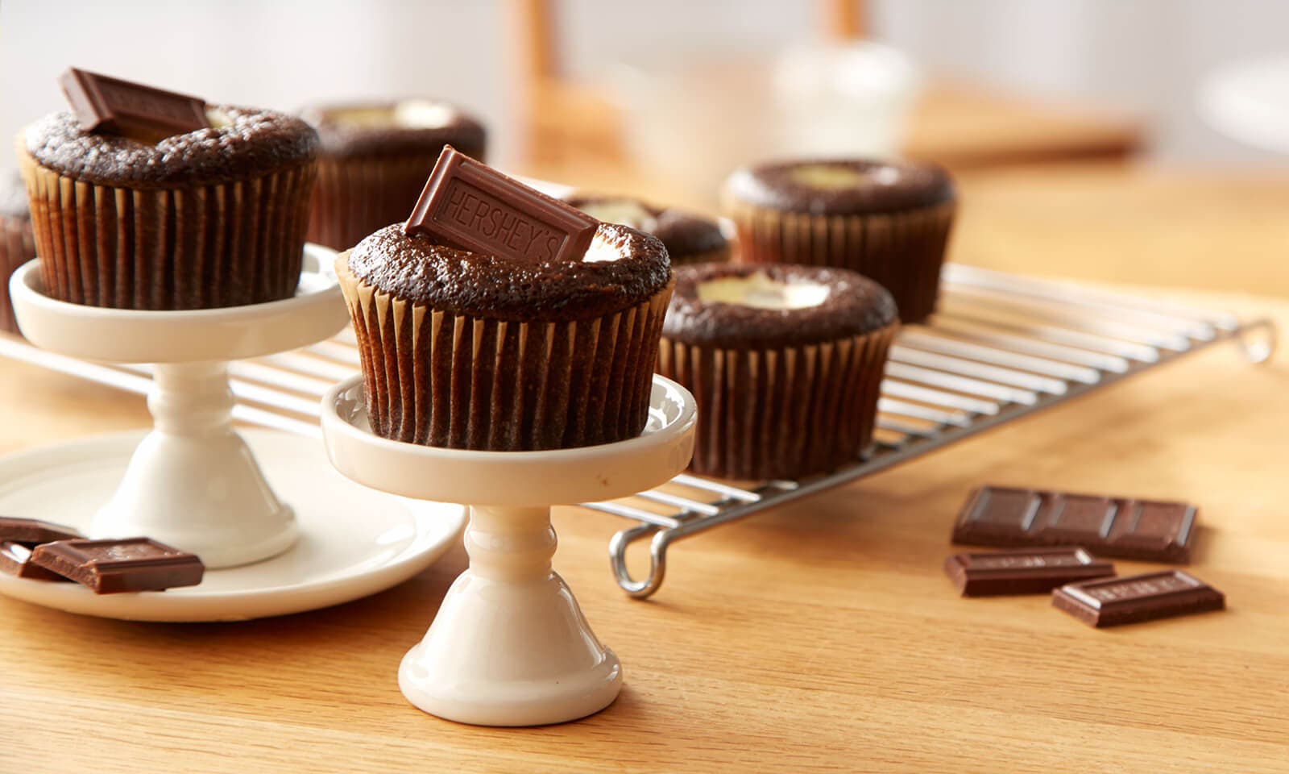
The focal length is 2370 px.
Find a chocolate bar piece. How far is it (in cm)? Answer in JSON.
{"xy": [1076, 522], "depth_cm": 61.3}
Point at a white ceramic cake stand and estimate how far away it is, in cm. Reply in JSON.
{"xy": [511, 554], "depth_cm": 49.9}
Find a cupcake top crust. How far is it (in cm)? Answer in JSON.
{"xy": [516, 280], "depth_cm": 46.8}
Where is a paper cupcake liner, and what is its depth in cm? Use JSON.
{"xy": [503, 374], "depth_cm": 46.9}
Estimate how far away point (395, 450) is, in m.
0.473
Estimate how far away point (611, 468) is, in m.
0.475
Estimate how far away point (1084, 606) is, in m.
0.560
